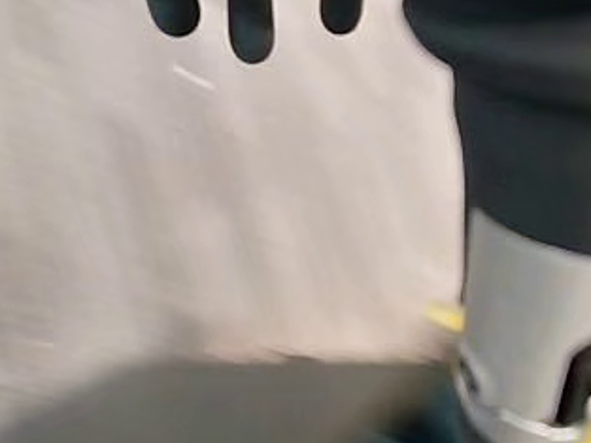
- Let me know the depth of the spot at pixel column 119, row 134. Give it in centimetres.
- 58.6 cm.
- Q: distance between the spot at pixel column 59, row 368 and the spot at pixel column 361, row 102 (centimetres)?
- 54.3 cm.
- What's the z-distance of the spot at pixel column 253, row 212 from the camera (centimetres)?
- 69.3 cm.
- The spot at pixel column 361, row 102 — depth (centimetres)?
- 85.2 cm.
